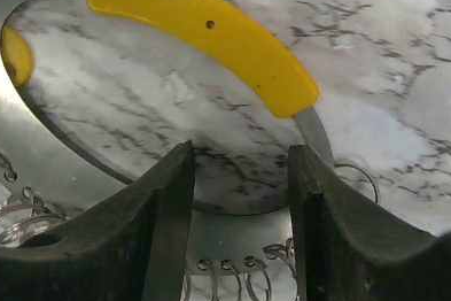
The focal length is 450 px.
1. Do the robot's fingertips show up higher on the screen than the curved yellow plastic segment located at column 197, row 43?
no
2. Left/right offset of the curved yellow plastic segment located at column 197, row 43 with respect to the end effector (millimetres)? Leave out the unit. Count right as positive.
-13
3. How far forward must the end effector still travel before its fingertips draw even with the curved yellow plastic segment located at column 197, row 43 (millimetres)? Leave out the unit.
23
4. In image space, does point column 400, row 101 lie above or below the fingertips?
above
